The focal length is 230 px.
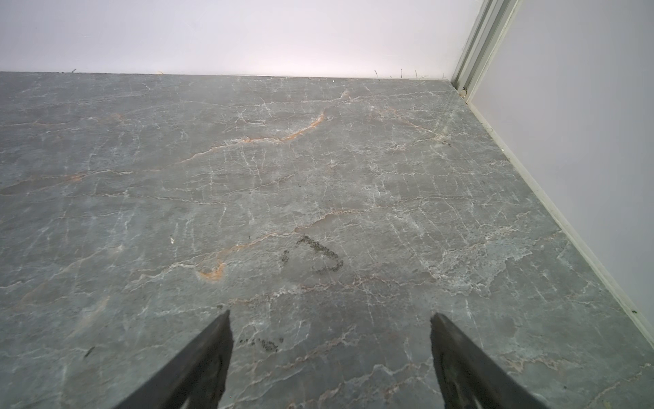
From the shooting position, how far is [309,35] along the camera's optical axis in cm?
36.1

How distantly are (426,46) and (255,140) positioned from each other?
325 millimetres

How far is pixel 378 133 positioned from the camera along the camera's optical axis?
0.288 metres

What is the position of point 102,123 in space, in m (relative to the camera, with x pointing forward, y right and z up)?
(0.275, -0.275, 0.083)

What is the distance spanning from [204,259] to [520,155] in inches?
14.10

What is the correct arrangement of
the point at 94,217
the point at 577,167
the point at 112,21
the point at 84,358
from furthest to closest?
the point at 112,21, the point at 577,167, the point at 94,217, the point at 84,358

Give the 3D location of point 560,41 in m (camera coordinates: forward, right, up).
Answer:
(0.256, 0.257, 0.164)

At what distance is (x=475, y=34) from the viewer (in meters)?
0.367

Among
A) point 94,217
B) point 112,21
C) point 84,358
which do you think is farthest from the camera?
point 112,21

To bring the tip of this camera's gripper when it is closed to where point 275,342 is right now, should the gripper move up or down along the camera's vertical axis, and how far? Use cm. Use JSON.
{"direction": "down", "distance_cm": 3.7}

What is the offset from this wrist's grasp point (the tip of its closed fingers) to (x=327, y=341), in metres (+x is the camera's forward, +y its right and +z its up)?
(0.056, -0.001, -0.038)

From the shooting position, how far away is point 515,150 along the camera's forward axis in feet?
0.945

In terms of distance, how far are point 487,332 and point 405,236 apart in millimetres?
82

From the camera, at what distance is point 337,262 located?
183 mm

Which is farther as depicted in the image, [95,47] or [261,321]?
[95,47]

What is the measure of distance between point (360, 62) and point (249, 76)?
0.612 feet

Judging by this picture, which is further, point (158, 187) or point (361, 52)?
point (361, 52)

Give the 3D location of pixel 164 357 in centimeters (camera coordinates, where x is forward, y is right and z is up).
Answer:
(14.1, -10.3, -9.2)

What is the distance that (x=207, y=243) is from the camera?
188mm

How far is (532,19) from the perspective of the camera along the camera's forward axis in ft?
0.958

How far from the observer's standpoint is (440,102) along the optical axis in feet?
1.121

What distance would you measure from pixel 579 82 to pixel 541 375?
26.5 cm

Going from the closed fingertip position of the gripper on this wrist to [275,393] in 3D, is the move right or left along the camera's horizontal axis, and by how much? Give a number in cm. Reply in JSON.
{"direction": "left", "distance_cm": 3.1}

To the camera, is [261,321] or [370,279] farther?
[370,279]

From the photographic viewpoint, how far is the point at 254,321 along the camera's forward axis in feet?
0.509

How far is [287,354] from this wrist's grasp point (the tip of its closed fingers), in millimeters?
71

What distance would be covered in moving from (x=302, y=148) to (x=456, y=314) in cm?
20.6
